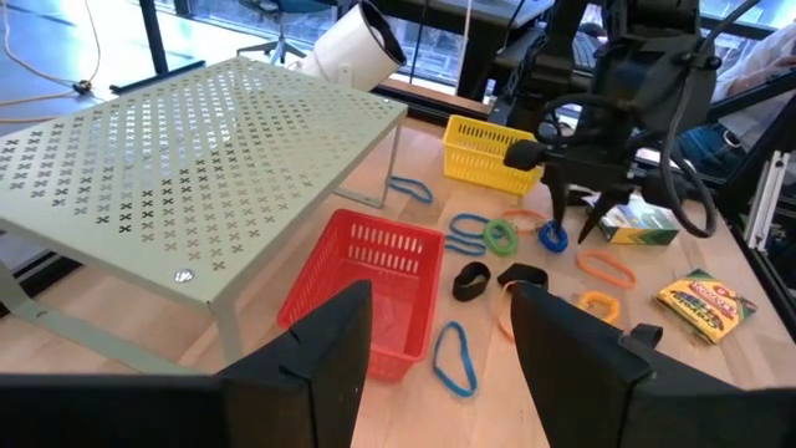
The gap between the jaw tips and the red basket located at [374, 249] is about 0.313 m.
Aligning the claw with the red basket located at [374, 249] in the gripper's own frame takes 0.039 m to the left and 0.109 m down.
